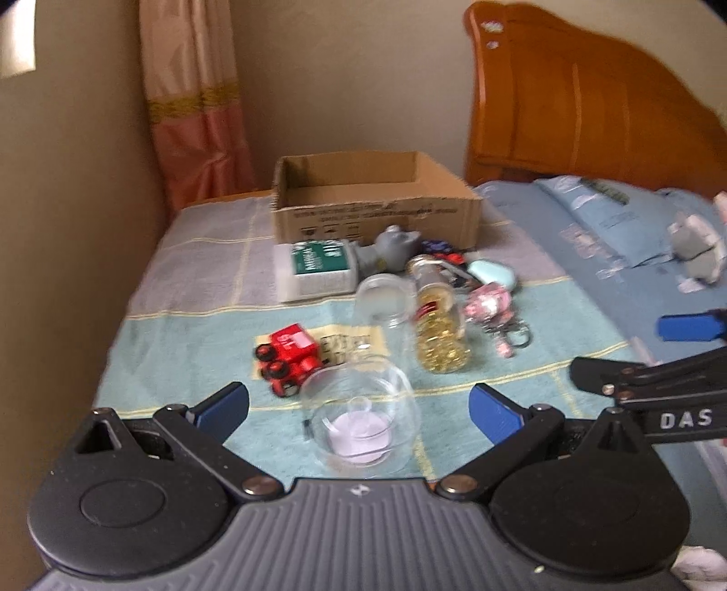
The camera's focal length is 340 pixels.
Of the two, the grey figurine @ (389,250) and the spot at pixel (406,147), the farther is the spot at pixel (406,147).
In the real scene, the white-green bottle @ (318,268) and the pink keychain @ (493,314) are separated by 18.1 cm, point to point.
The nearer to the camera, of the pink keychain @ (493,314) and the spot at pixel (606,261), is the pink keychain @ (493,314).
The distance from the camera to the open cardboard box @ (377,205) is 36.6 cm.
The red toy train @ (291,359) is at a depth of 26.0 cm.
Of the pair the spot at pixel (480,289) and the spot at pixel (437,43), the one farther out is the spot at pixel (437,43).
